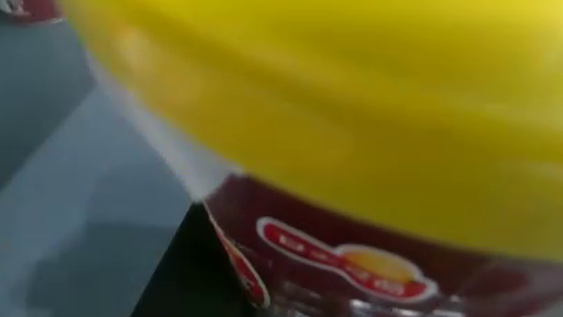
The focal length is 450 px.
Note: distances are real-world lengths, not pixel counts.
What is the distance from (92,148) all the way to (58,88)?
0.052 meters

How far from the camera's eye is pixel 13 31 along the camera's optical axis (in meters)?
0.318

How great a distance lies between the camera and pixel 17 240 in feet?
0.797

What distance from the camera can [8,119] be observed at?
0.280 metres

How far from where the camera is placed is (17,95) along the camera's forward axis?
11.40 inches

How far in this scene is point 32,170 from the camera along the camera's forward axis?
0.870 feet

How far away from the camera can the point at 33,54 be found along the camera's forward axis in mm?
309

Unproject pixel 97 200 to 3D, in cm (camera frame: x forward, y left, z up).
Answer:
(26.3, 10.4, -2.4)

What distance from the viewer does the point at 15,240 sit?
243mm

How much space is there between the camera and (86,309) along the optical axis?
231 millimetres

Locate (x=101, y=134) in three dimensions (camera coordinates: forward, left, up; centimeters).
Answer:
(28.6, 11.1, 1.5)

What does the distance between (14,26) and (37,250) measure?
0.169 meters

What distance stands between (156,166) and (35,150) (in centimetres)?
6.9
